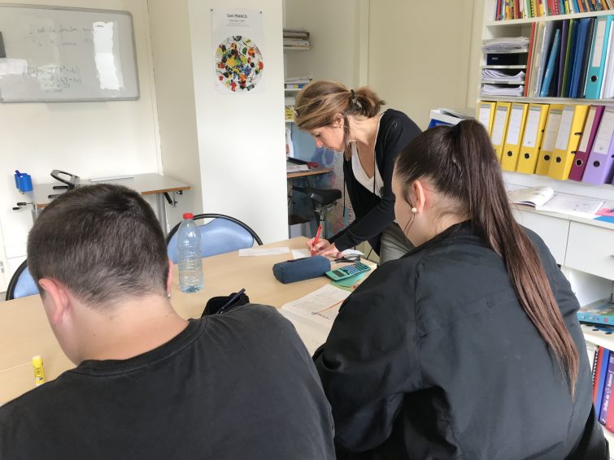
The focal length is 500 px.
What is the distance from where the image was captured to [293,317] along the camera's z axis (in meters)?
1.64

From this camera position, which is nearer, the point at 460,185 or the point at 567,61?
the point at 460,185

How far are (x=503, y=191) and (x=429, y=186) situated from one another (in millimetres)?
158

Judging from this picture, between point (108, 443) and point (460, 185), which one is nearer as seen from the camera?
point (108, 443)

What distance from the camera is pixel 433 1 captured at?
11.4 feet

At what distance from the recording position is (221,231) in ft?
7.93

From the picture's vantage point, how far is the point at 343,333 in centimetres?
105

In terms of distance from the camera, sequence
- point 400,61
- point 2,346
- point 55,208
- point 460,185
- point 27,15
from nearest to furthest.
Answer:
point 55,208 < point 460,185 < point 2,346 < point 27,15 < point 400,61

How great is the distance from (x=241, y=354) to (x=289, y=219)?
3775 millimetres

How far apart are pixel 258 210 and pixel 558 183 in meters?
1.93

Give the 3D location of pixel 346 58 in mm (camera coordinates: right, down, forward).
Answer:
(326, -1428, 4176)

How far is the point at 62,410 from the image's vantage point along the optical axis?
2.20 feet

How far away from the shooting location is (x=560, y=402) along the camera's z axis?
3.20 feet

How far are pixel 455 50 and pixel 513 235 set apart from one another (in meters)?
2.68

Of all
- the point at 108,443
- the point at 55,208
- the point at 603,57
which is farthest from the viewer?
the point at 603,57

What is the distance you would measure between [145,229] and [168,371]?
266 mm

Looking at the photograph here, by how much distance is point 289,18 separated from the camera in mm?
4742

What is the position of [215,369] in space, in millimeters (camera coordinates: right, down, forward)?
(-135, 207, 743)

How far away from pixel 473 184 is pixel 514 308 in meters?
0.28

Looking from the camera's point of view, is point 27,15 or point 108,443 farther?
point 27,15

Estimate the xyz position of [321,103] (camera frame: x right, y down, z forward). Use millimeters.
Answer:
(62, -540, 2137)

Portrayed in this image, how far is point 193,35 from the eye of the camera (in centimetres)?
301

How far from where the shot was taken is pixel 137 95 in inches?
145
